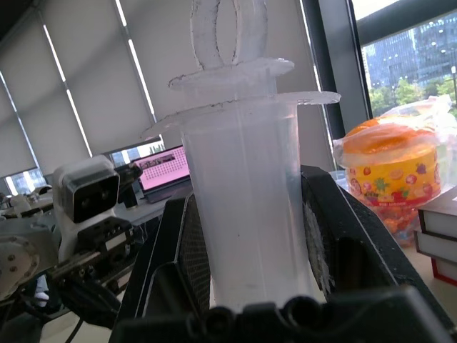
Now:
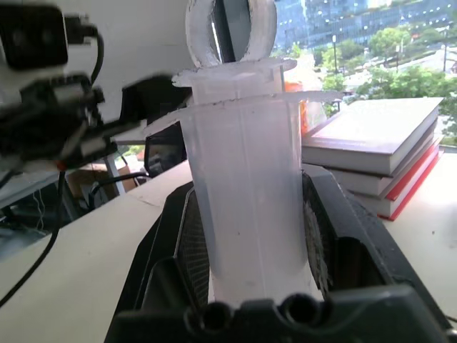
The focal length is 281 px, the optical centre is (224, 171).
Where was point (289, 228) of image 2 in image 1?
moved
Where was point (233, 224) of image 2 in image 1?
moved
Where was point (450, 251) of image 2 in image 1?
out of view
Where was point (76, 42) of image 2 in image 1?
moved
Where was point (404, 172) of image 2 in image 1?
out of view
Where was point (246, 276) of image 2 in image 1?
moved
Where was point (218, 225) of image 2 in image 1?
moved
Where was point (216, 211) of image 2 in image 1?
moved
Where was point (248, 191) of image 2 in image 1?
moved
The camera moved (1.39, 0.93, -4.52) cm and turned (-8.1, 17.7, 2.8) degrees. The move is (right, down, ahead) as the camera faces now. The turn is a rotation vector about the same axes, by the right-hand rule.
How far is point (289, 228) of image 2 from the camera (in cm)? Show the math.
Match in image 1: it moved, so can't triangulate
Depth ≈ 8.5 cm
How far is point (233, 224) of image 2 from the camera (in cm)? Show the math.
Match in image 1: it moved, so can't triangulate
Depth ≈ 8.4 cm
